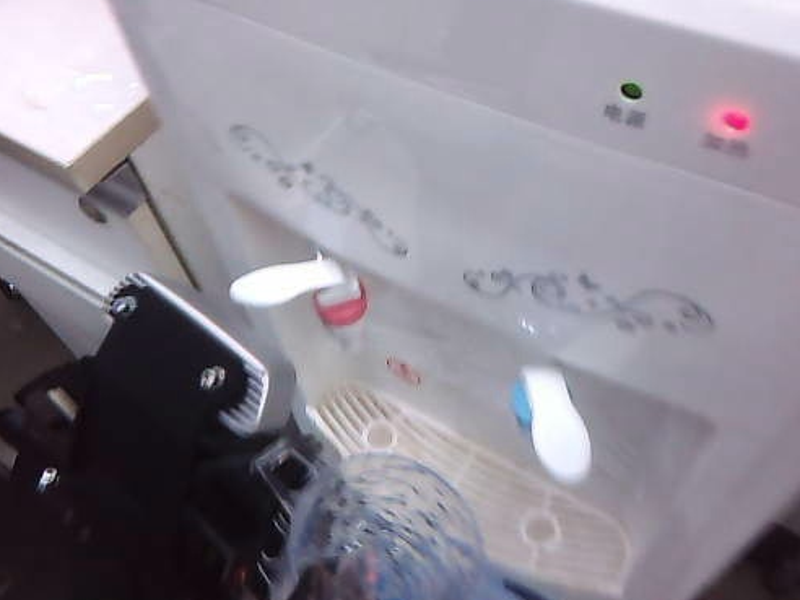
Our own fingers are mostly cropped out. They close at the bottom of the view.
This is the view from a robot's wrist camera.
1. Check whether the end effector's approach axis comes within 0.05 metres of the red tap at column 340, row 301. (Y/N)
N.
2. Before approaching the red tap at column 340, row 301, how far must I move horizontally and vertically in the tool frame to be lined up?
Go 0.021 metres to the left and 0.102 metres down.
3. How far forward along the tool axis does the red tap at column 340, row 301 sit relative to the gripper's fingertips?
0.222 metres or so.
